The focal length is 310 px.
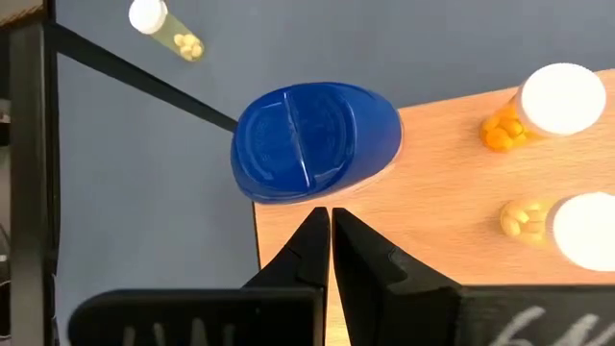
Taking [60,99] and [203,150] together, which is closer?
[203,150]

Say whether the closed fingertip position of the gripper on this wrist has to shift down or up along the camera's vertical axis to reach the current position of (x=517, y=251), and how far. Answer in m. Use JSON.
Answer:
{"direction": "down", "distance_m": 0.024}

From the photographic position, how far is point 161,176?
0.27 metres

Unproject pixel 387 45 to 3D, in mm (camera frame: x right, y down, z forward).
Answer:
(62, -95, 236)

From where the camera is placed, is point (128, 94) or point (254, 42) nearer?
point (254, 42)

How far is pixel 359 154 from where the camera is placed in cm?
10.2

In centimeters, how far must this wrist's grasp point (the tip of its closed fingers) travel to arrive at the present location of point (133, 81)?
8.9

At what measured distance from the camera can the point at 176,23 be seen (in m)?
0.24

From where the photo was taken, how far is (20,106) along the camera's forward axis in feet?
0.25

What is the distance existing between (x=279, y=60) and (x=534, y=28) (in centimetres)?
18.5

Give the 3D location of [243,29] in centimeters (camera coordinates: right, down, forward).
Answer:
(-5.3, -12.1, 26.8)

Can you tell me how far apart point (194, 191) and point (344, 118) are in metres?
0.20

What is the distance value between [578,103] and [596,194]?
0.03 metres

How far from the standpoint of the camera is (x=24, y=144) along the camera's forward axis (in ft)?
0.24

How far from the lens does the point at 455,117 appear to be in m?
0.18

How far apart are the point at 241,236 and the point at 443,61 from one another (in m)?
0.20

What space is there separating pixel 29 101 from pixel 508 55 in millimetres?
258

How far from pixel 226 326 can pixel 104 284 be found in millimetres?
307

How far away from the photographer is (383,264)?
67mm

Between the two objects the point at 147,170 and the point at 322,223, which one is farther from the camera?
the point at 147,170

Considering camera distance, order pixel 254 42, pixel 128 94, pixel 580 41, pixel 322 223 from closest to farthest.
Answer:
1. pixel 322 223
2. pixel 580 41
3. pixel 254 42
4. pixel 128 94

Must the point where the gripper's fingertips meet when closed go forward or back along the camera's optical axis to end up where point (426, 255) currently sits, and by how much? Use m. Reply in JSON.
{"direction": "forward", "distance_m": 0.066}

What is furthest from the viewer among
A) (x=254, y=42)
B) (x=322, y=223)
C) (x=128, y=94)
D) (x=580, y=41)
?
(x=128, y=94)

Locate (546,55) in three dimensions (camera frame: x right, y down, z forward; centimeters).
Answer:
(16.3, -7.8, 20.9)

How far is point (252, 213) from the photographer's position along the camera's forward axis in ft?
0.82

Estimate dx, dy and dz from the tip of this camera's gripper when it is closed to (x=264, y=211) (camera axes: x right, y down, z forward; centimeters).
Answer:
(-3.7, 0.8, 9.1)

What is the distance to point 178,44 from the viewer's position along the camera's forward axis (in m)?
0.25
